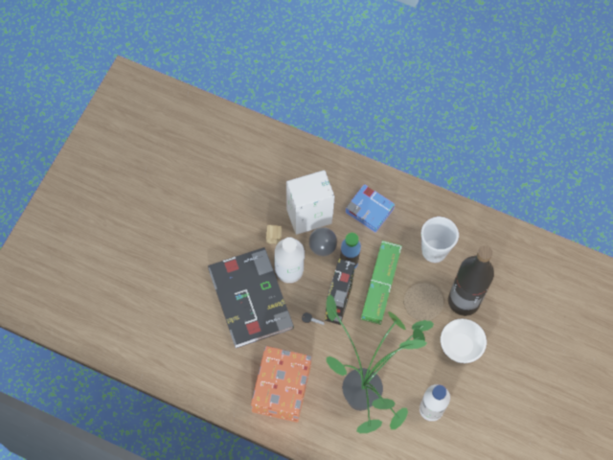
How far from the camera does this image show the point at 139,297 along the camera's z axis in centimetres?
257.5

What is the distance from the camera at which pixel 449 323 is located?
2521mm

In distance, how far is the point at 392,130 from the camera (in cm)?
372.2

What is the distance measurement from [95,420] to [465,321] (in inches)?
52.17

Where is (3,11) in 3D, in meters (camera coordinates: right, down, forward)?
(-1.048, -0.753, 3.879)

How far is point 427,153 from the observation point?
3691mm

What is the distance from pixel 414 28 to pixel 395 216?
1394 mm

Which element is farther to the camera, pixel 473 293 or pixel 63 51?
pixel 63 51

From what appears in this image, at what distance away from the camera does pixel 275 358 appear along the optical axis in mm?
2443

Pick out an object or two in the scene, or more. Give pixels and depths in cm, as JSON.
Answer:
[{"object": "cup", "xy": [438, 239], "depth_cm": 262.9}]

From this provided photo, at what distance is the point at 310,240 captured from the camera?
2582mm

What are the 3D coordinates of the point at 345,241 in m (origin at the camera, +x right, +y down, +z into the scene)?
(0.086, 0.027, 2.493)

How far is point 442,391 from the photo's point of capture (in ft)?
7.704

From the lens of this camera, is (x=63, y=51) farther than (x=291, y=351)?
Yes

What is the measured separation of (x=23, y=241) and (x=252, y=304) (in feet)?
1.846

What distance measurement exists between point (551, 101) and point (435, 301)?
4.718ft

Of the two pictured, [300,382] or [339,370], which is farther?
[300,382]

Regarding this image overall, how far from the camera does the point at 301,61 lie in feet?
12.530
